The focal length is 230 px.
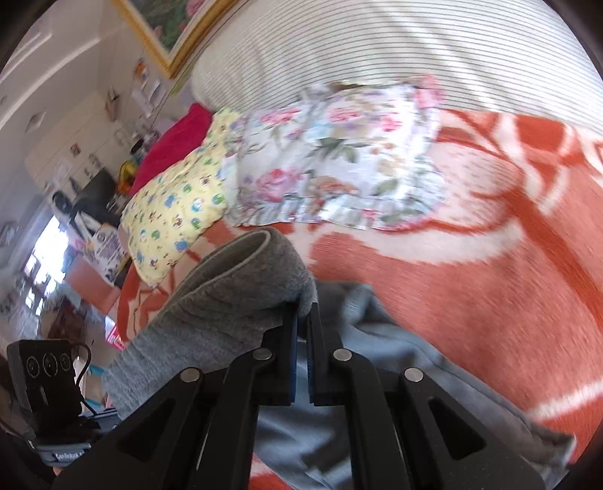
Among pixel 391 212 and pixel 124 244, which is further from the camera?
pixel 124 244

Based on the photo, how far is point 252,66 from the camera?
40.7 cm

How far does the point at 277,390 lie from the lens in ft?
0.214

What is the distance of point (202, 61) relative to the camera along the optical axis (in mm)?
475

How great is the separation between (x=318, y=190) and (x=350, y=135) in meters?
0.106

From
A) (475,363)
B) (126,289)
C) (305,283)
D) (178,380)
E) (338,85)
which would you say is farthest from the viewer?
(126,289)

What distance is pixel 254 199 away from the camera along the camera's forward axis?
0.474 m

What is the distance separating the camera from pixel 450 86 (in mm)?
255

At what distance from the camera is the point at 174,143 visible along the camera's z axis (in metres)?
0.626

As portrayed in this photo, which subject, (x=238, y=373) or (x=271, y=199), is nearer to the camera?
(x=238, y=373)

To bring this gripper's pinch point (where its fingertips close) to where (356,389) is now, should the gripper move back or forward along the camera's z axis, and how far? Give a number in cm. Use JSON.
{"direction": "back", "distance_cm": 7.0}

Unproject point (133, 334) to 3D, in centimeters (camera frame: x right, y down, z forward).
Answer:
(-46.3, 23.7, 49.6)

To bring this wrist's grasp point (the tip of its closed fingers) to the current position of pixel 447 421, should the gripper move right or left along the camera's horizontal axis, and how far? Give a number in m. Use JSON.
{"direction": "right", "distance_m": 0.045}

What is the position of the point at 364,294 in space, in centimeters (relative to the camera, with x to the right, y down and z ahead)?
(6.9, 4.7, 23.3)

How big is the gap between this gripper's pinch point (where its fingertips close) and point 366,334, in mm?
95

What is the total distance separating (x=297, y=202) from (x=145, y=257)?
15.94 inches

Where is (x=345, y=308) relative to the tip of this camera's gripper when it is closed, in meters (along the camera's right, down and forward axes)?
(0.043, 0.020, 0.083)

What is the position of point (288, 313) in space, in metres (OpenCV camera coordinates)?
(-0.005, 0.031, 0.110)

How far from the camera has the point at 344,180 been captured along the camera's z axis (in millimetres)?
337

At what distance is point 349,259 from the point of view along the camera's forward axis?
0.303 metres

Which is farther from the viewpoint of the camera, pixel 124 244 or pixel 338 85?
pixel 124 244

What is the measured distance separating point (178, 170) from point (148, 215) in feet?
0.535

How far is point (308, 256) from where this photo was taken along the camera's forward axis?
1.136 ft

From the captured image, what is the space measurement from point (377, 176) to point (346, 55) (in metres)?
0.250

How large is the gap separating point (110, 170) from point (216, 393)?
2832mm

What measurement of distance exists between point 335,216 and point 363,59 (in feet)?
0.983

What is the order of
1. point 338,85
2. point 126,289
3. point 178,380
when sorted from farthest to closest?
point 126,289, point 338,85, point 178,380
